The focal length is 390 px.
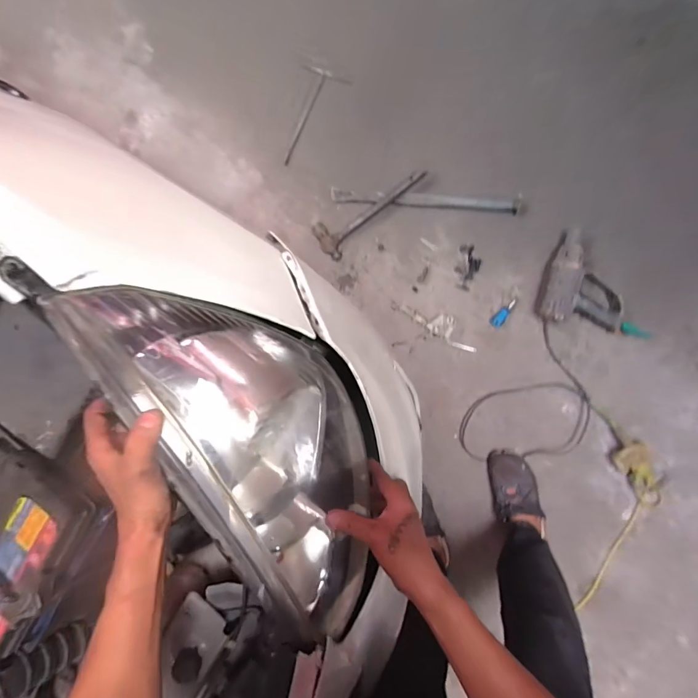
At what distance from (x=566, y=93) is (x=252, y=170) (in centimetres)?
94.6

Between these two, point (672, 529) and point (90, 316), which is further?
point (672, 529)

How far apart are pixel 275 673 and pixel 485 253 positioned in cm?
100.2

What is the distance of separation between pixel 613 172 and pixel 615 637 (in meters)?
1.23

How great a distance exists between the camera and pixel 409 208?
1.12m

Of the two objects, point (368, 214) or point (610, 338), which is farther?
point (368, 214)

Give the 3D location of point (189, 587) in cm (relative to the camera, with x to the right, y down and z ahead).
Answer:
(-21.0, 31.4, 50.8)

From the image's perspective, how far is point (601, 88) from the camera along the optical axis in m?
1.01

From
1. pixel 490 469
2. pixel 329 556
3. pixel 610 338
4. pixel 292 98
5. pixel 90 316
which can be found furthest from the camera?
pixel 292 98

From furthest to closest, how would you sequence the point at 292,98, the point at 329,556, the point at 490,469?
the point at 292,98
the point at 490,469
the point at 329,556

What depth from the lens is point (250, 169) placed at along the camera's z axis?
126.3cm

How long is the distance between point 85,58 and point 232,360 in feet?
5.45

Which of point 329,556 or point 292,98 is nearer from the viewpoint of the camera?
point 329,556

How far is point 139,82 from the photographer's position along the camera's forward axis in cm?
135.1

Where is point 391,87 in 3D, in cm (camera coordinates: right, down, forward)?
(13.2, -80.7, 119.2)

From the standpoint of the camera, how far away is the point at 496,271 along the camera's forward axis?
1.06 meters

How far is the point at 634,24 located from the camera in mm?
947

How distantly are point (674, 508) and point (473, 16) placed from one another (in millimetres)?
1484

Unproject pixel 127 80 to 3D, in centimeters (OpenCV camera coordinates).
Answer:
(-78.3, -94.8, 136.1)

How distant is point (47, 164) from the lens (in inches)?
19.47

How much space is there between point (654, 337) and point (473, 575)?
2.495ft

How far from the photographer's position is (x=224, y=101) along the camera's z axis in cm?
129.9

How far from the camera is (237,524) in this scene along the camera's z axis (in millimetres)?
397
